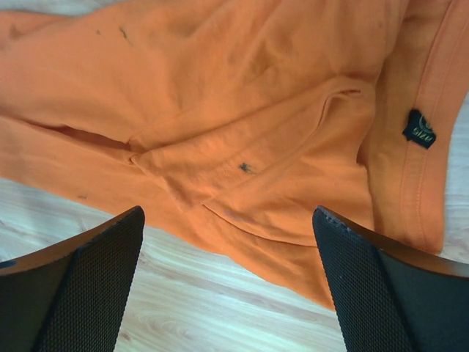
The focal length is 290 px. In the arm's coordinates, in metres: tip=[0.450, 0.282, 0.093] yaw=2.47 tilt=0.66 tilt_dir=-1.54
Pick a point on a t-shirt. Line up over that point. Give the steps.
T-shirt: at (242, 132)
Going straight down, the gripper lands at: (267, 176)
Error right in the image ≈ -0.020 m
Error up in the image ≈ 0.029 m
Image right, in the arm's axes = (cos(yaw), sin(yaw)) = (cos(2.47), sin(2.47)) = (-0.783, 0.622)
Image up, in the arm's axes = (-sin(yaw), cos(yaw)) = (-0.622, -0.783)
Move = error right × image right + error up × image up = -0.020 × (-0.783, 0.622) + 0.029 × (-0.622, -0.783) = (-0.002, -0.035) m
Goal = tip + move = (0.450, 0.282) + (-0.002, -0.035) = (0.448, 0.247) m
Length of the move = √((-0.002)² + (-0.035)²) = 0.035 m
Lined up before the move (within 0.02 m)? 0.035 ≥ 0.02, so no
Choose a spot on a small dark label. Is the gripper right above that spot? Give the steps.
Small dark label: at (419, 129)
Going straight down, the gripper lands at: (267, 176)
Error right in the image ≈ 0.084 m
Error up in the image ≈ 0.040 m
Image right, in the arm's axes = (cos(yaw), sin(yaw)) = (cos(2.47), sin(2.47)) = (-0.783, 0.622)
Image up, in the arm's axes = (-sin(yaw), cos(yaw)) = (-0.622, -0.783)
Move = error right × image right + error up × image up = 0.084 × (-0.783, 0.622) + 0.040 × (-0.622, -0.783) = (-0.091, 0.021) m
Goal = tip + move = (0.450, 0.282) + (-0.091, 0.021) = (0.359, 0.303) m
Length of the move = √((-0.091)² + 0.021²) = 0.093 m
Lined up (within 0.02 m)? 0.093 ≥ 0.02, so no
